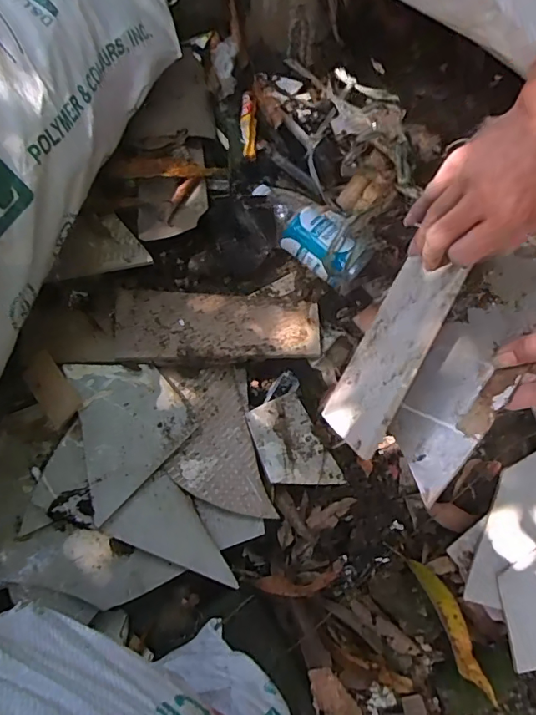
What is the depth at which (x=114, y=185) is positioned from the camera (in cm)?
71.3

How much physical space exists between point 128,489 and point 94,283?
1.025 feet

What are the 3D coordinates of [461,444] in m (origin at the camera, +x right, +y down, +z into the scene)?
(0.180, 0.081, 0.453)

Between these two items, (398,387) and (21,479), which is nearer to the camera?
(398,387)

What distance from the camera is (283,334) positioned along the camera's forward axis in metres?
0.706

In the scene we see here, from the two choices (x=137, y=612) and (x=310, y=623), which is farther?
(x=310, y=623)

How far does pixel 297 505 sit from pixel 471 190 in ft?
1.540

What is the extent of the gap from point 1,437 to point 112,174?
393mm

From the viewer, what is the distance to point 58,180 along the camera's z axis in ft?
1.875

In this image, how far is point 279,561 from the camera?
65.8cm

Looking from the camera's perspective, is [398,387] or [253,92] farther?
[253,92]

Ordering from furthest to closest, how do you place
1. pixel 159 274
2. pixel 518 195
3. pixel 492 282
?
pixel 159 274, pixel 492 282, pixel 518 195

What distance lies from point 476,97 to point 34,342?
785 millimetres

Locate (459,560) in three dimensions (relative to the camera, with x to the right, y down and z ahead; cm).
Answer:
(25.4, 26.9, 64.6)

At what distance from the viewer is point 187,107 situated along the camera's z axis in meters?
0.776

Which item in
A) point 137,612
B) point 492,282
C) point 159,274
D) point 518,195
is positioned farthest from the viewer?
point 159,274

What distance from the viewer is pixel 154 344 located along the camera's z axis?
676 millimetres

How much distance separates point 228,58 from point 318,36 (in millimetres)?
145

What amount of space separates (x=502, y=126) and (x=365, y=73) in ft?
1.667

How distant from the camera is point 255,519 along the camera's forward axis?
648 mm

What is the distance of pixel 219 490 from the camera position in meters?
0.638

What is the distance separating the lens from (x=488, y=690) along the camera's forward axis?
614mm

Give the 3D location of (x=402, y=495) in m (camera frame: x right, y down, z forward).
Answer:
(0.191, 0.197, 0.695)
